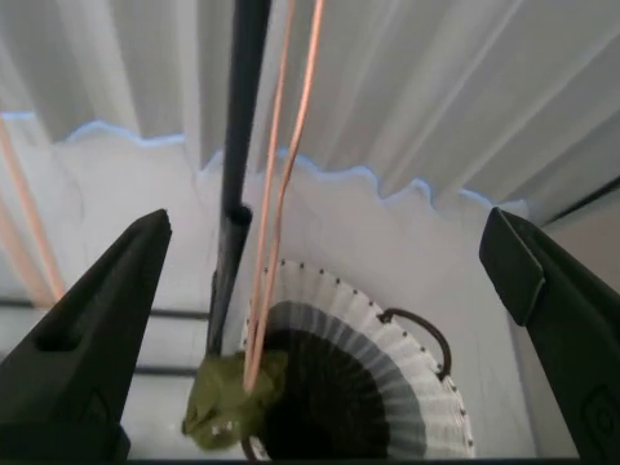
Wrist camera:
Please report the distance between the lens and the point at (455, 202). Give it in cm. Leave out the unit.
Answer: 147.6
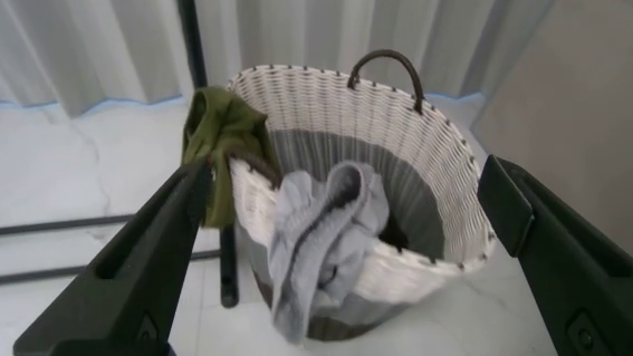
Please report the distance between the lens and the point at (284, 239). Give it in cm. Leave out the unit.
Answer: 44.8
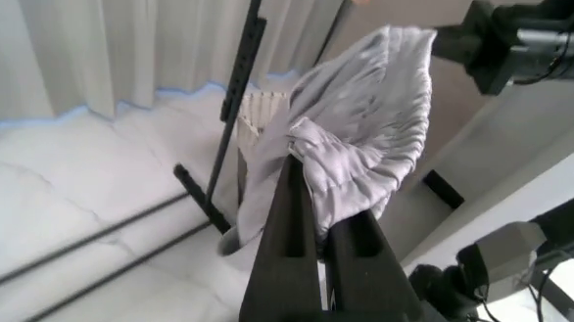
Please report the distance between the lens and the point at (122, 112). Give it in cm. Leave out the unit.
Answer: 136.2
